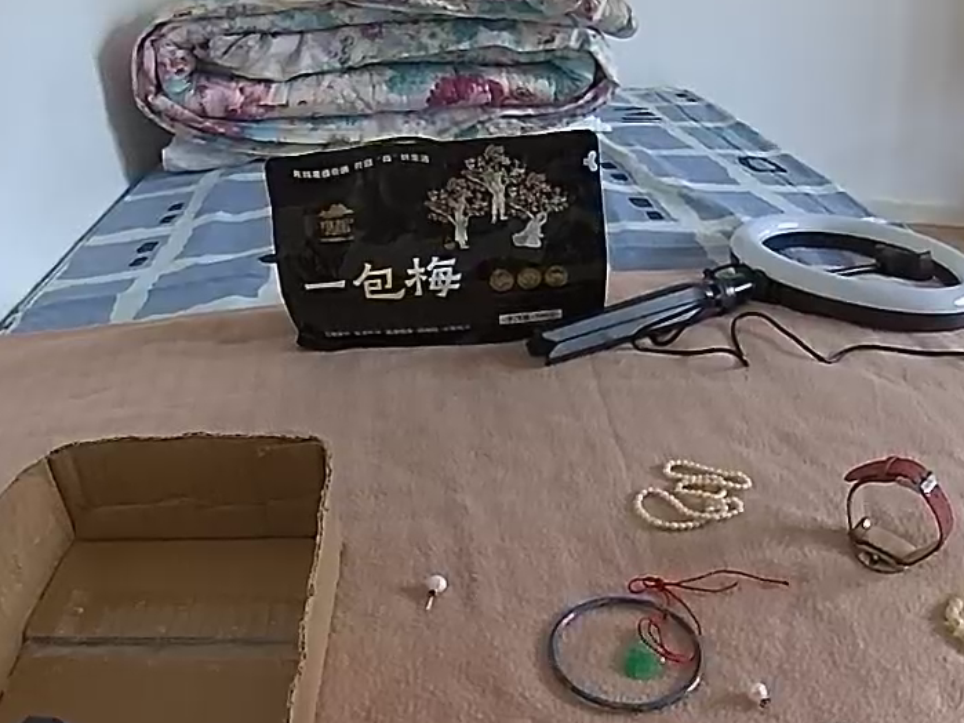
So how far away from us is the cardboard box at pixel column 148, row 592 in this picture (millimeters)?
It's about 417mm away.
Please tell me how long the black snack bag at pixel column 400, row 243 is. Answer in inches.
9.3in, roughly.
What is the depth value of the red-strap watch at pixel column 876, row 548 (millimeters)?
The camera is 407mm from the red-strap watch at pixel column 876, row 548.
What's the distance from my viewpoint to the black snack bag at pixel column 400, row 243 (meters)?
0.592m from the camera.
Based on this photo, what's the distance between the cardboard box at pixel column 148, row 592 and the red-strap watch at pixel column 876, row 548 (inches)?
Looks like 15.0in.
